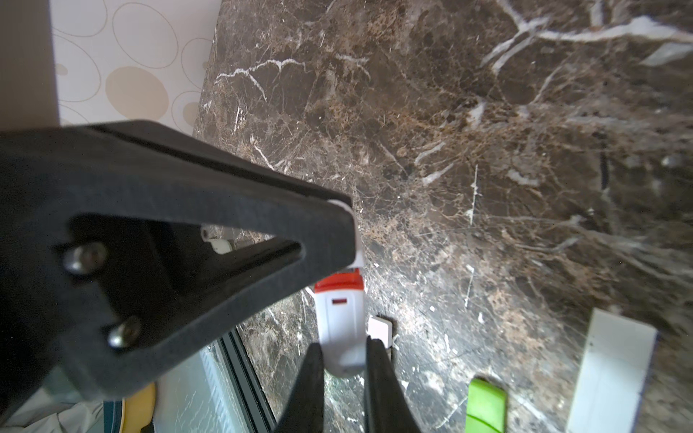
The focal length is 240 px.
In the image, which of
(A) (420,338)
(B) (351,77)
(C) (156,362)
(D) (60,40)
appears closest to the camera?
(C) (156,362)

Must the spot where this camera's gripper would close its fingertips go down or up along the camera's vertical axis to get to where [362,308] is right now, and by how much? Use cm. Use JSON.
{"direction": "up", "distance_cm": 1.8}

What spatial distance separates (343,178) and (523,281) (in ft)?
0.500

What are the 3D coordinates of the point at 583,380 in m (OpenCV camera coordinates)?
(0.108, 0.070, 0.110)

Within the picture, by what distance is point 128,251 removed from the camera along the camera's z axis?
0.208ft

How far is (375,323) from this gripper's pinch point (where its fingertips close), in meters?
0.097

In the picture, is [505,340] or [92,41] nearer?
[505,340]

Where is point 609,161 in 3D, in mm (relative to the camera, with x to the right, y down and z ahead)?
(124, -23, 113)

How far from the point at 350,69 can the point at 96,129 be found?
0.211 metres

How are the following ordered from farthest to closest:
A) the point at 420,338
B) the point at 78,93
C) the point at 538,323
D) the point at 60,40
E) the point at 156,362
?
1. the point at 78,93
2. the point at 60,40
3. the point at 420,338
4. the point at 538,323
5. the point at 156,362

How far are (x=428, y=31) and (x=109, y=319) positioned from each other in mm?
227

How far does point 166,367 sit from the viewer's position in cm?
6.7

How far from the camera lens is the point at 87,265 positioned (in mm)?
53

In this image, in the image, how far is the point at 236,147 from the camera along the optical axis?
39.0 centimetres

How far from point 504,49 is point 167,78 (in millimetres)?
665

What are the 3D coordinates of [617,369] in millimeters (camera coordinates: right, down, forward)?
(116, 61, 103)

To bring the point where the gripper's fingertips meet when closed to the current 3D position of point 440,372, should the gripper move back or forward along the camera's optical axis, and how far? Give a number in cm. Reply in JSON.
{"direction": "forward", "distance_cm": 6.3}

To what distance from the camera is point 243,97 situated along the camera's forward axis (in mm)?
386

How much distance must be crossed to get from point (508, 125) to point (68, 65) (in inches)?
28.25

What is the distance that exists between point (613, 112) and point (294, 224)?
15.5 centimetres

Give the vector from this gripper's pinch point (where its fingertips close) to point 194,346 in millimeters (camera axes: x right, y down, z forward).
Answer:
(-43, -16, -27)

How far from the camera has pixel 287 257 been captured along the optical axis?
7.2 centimetres

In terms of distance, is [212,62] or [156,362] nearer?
[156,362]

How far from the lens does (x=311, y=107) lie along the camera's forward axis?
0.267 metres

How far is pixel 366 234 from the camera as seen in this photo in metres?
0.205

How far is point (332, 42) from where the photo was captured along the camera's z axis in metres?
0.250

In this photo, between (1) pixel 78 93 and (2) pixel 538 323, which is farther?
(1) pixel 78 93
